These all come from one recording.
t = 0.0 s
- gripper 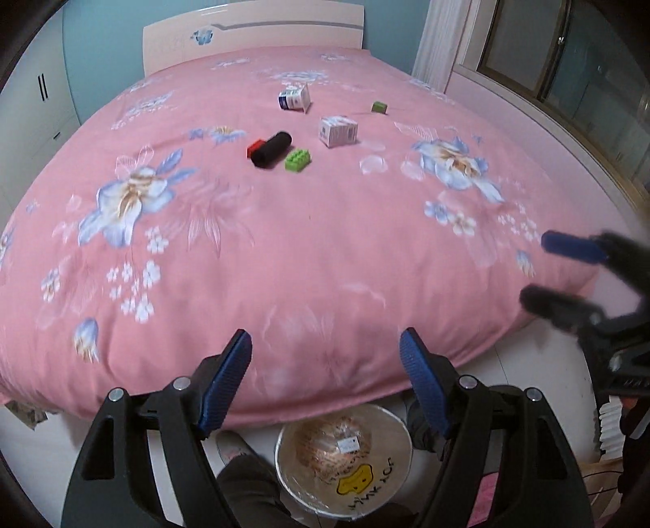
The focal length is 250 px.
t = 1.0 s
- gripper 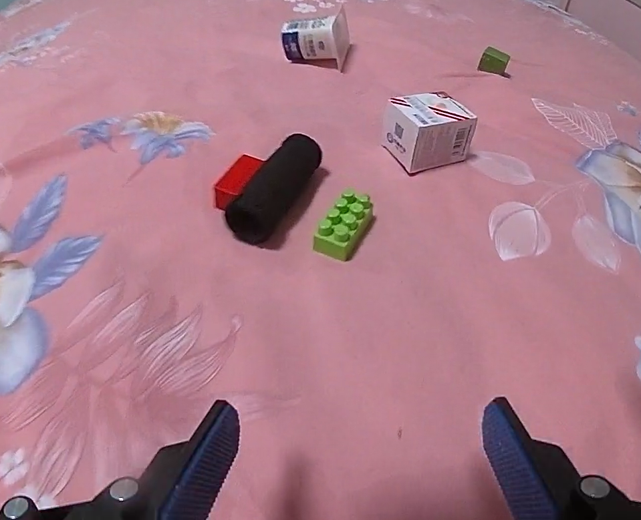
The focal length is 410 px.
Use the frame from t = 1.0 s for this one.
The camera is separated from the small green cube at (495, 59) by 40.8 cm.
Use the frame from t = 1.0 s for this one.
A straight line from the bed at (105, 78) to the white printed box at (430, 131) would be 38.3 cm long.
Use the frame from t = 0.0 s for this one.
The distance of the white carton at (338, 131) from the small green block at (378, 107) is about 22.9 cm.
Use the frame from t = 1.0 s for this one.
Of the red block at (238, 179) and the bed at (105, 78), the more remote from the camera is the bed.
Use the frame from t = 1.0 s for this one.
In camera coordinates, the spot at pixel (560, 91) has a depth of 41.4 cm.
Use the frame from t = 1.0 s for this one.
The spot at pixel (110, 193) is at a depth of 27.4 cm.
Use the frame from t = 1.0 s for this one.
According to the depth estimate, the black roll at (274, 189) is 25.1 cm from the camera.
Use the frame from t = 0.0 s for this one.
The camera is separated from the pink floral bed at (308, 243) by 26.8 cm.
